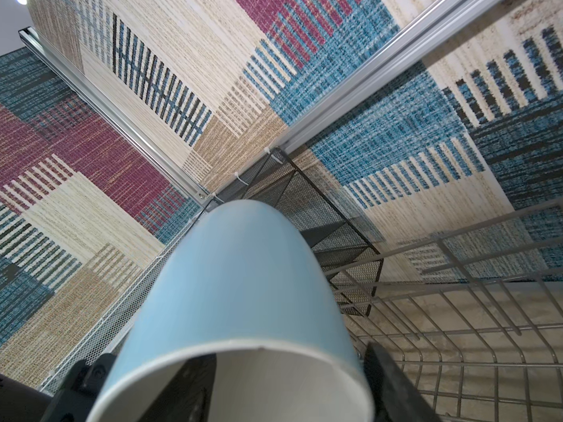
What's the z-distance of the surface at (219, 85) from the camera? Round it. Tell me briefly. The depth of the surface at (219, 85) is 46 centimeters.
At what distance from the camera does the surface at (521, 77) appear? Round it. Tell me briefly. Seen from the camera, the surface at (521, 77) lies at a depth of 26 centimeters.
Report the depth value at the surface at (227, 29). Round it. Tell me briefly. The surface at (227, 29) sits 38 centimeters from the camera.
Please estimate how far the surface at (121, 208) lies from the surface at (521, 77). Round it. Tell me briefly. The real-world distance between the surface at (121, 208) and the surface at (521, 77) is approximately 79 centimeters.
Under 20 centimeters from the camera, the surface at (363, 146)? no
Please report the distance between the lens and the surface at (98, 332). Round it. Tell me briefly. The surface at (98, 332) appears at a camera distance of 59 centimeters.
